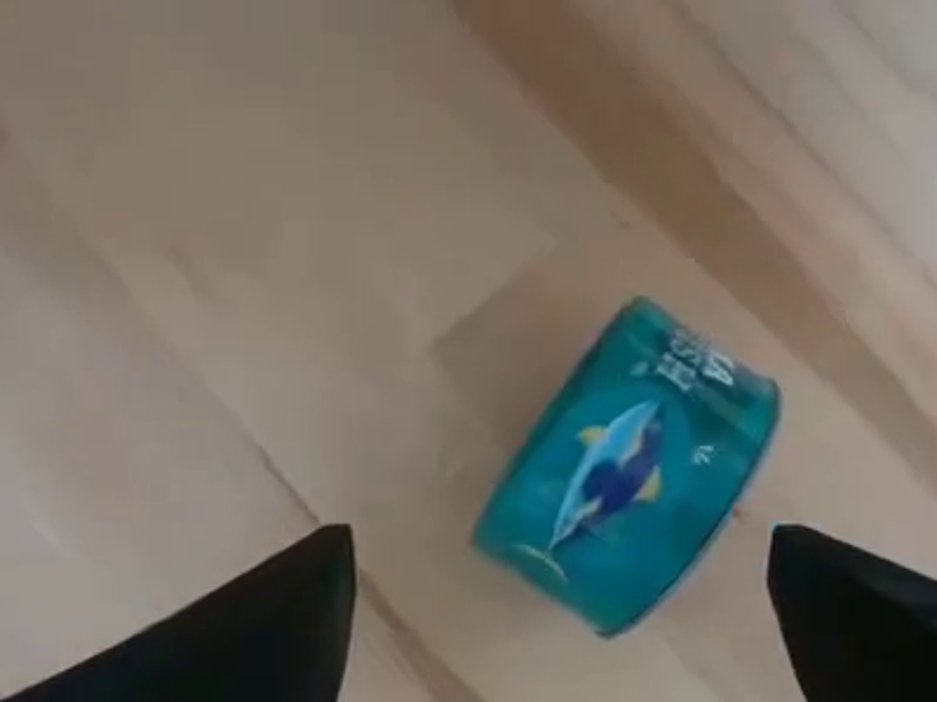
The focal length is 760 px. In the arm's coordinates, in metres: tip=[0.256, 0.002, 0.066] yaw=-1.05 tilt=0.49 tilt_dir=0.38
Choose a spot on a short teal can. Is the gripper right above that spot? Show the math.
Short teal can: pixel (630, 468)
Spot straight below the gripper: (552, 544)
Offset right in the image ≈ 0.013 m
Offset up in the image ≈ 0.013 m
Image right, in the arm's axes = (cos(yaw), sin(yaw)) = (cos(-1.05), sin(-1.05)) = (0.498, -0.867)
Image up, in the arm's axes = (-sin(yaw), cos(yaw)) = (0.867, 0.498)
Move = offset right × image right + offset up × image up = 0.013 × (0.498, -0.867) + 0.013 × (0.867, 0.498) = (0.018, -0.005) m
Goal = tip + move = (0.256, 0.002) + (0.018, -0.005) = (0.274, -0.003) m
Length of the move = √(0.018² + (-0.005)²) = 0.019 m
Lined up (within 0.02 m)? 0.019 < 0.02, so yes
